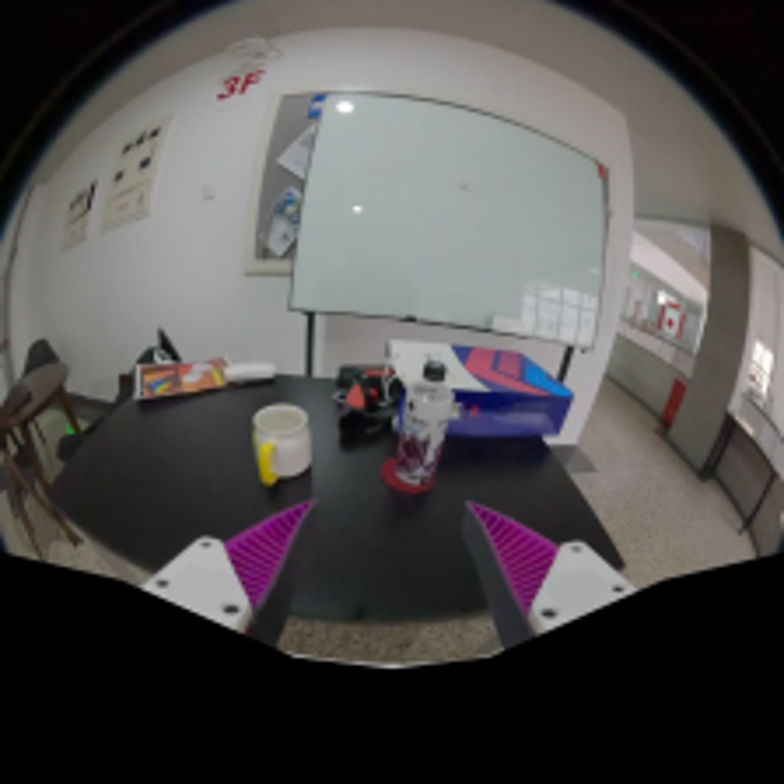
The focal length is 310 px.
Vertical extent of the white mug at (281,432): 86 millimeters
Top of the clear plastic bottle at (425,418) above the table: 184 millimeters
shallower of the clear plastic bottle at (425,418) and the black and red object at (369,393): the clear plastic bottle
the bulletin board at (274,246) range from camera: 1253 millimeters
